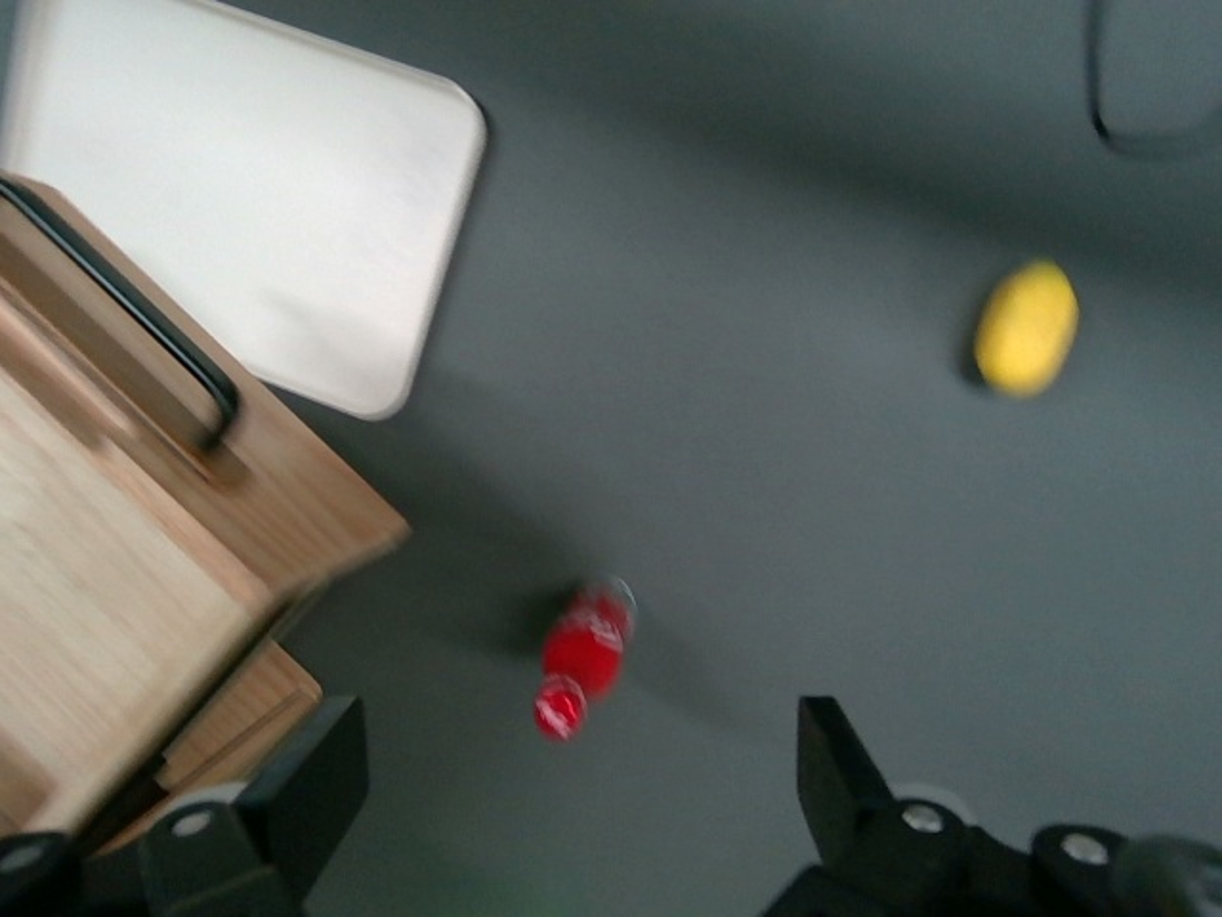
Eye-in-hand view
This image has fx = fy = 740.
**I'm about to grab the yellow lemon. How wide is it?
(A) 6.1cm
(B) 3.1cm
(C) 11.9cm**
A

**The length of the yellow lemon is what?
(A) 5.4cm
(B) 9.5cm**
B

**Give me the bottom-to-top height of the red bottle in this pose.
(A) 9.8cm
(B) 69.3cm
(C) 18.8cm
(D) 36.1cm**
C

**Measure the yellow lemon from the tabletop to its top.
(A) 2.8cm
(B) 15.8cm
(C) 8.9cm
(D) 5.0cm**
D

